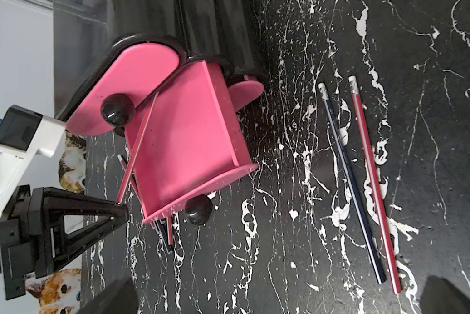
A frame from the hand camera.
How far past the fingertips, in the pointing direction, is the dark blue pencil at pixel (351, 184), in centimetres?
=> 17.8 centimetres
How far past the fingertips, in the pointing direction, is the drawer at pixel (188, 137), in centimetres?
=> 24.7 centimetres
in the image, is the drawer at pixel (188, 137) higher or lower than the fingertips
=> higher
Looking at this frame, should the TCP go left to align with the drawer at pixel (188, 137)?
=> yes
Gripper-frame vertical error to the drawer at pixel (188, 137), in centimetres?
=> down by 8.7 centimetres
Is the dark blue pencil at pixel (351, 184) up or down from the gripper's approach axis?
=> down
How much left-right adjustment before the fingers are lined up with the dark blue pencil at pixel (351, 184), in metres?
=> right by 0.068 metres
